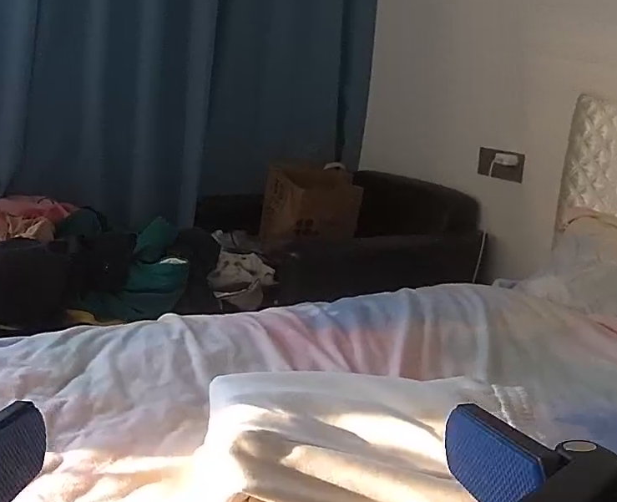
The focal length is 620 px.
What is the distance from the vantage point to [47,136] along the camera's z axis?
5.374 ft

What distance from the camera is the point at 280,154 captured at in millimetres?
2098

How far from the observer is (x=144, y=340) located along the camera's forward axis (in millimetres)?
839

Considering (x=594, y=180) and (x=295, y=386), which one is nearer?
(x=295, y=386)

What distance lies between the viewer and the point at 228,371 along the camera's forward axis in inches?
31.22

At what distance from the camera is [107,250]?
54.59 inches

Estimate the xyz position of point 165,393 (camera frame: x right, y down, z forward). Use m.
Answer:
(-0.170, 0.172, 0.723)

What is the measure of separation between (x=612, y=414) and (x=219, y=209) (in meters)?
1.45

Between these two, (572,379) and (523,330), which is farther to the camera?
(523,330)

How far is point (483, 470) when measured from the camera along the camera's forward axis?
0.392ft

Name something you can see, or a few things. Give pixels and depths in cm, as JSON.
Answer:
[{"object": "paper bag", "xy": [310, 202], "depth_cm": 185.5}, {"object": "cream garment", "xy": [343, 458], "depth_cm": 52.5}]

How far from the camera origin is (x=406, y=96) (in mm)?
2071

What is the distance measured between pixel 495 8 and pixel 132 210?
49.36 inches

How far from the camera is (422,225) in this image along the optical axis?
1.89m

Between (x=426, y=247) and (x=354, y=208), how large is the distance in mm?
387

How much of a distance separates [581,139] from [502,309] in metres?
0.60

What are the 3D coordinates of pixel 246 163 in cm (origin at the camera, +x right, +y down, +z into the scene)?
(-20.1, -28.8, 202.6)

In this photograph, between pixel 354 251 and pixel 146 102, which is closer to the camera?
pixel 354 251
